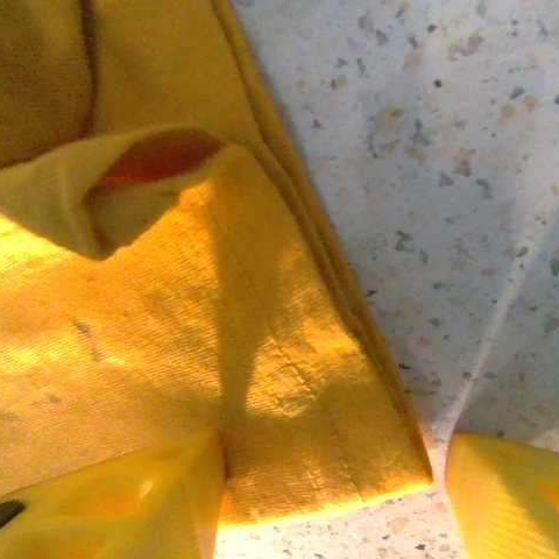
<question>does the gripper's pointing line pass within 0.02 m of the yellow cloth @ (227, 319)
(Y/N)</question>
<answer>N</answer>
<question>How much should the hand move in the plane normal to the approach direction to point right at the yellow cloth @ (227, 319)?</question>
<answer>It's 2.1 cm left and 2.8 cm up.</answer>
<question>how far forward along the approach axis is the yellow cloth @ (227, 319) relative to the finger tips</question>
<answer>Around 0.6 cm forward.</answer>
